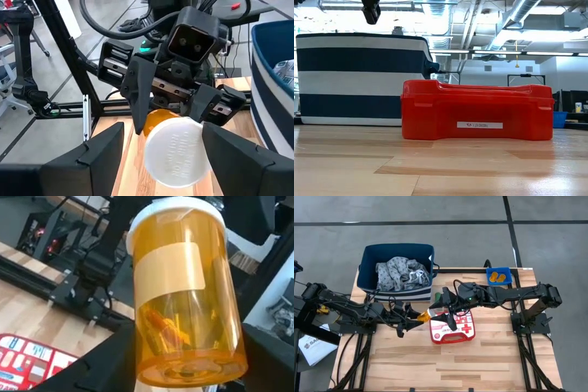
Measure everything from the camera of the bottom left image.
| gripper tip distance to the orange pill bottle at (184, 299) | 2.3 centimetres |
